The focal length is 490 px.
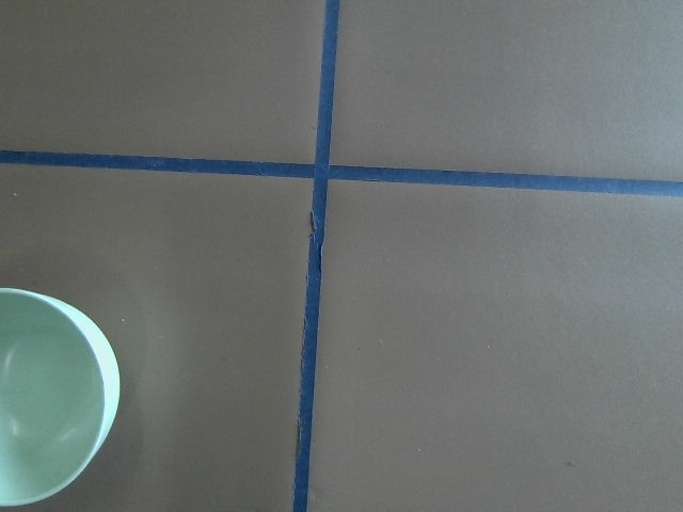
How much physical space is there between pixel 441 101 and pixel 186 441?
1.003 ft

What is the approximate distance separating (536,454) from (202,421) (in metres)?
0.24

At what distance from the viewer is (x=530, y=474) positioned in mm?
344

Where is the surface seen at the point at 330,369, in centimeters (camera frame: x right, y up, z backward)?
(-0.9, -8.2, -35.3)

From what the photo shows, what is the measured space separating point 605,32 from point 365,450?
1.113 feet

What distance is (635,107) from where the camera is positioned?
1.122ft

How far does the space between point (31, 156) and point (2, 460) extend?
0.22 m

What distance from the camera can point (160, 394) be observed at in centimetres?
36.1

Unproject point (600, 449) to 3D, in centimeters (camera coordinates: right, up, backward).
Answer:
(17.9, -13.6, -34.2)

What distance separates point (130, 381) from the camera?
0.36 m

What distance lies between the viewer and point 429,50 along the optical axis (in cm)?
35.1

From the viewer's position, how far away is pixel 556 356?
13.54 inches

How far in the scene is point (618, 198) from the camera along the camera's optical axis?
34.2 centimetres

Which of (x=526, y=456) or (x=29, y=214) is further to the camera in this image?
(x=29, y=214)

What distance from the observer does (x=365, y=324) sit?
35.2 cm

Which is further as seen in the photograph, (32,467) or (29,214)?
(29,214)

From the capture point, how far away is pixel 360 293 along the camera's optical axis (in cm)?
35.2

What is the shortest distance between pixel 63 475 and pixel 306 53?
0.33m

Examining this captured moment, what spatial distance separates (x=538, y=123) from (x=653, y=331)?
165 mm

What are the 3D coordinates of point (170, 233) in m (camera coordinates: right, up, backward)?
(-0.126, 0.016, -0.361)
